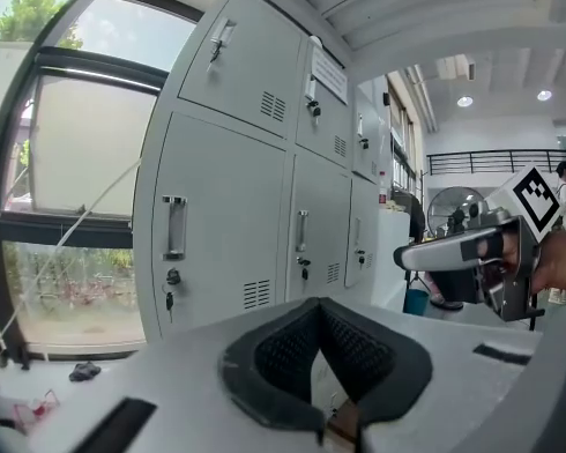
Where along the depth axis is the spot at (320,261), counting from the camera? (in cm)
53.2
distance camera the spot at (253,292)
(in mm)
395
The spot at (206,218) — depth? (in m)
0.320
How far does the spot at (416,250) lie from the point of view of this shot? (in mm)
142
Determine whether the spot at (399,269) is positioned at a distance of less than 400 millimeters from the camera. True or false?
False.
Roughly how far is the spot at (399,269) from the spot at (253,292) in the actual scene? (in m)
0.994
